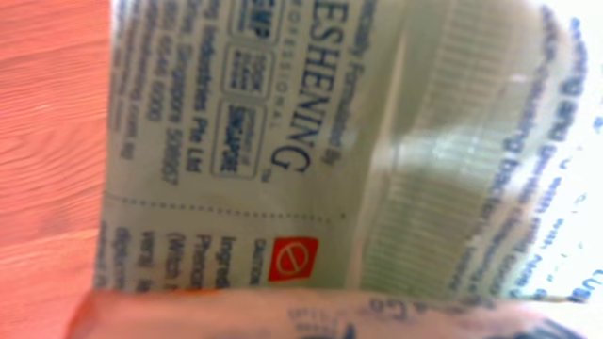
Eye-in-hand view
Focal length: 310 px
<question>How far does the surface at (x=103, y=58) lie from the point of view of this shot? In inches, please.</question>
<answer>13.9 inches or so.</answer>
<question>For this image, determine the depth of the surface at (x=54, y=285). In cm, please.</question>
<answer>Looks like 36.4 centimeters.</answer>
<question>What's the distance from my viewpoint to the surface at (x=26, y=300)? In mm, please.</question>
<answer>That's 364 millimeters.</answer>
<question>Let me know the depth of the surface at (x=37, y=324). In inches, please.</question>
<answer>Maybe 14.4 inches.</answer>
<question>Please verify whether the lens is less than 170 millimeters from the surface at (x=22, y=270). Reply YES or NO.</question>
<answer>NO</answer>
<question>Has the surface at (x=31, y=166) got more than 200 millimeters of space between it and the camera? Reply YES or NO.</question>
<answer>YES</answer>
